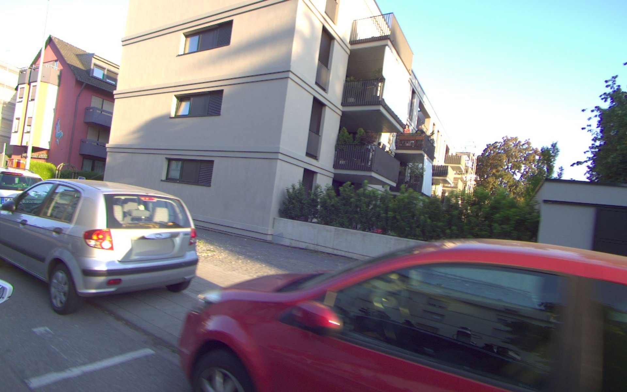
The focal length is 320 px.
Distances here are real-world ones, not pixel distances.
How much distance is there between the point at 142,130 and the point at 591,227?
17.9 m

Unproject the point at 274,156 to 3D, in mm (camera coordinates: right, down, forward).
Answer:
(-1482, -1682, 11698)

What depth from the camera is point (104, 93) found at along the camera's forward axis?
2997 centimetres

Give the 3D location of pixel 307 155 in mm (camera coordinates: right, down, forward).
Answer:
(-330, -2007, 13601)

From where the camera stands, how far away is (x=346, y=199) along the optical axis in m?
10.7

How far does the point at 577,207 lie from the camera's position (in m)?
7.39

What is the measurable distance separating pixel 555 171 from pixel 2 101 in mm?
55261

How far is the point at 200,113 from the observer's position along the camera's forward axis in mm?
14408

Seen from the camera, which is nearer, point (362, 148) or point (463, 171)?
point (362, 148)

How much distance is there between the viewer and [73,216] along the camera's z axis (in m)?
3.71

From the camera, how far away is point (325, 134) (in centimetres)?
1438

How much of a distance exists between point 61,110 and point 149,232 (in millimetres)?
33159

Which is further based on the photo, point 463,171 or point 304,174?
point 463,171

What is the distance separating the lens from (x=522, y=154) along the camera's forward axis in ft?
163

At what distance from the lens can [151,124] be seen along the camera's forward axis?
1597 centimetres

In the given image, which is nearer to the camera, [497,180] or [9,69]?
[9,69]

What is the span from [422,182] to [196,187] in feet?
49.6

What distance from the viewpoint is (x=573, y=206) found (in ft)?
24.3

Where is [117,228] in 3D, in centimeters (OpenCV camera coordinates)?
(-226, 26, 369)

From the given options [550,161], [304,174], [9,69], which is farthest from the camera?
[9,69]

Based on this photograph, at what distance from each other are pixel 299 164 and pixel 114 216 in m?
9.19

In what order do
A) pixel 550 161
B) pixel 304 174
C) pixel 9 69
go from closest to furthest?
pixel 304 174
pixel 550 161
pixel 9 69

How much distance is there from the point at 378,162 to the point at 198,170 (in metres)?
8.12
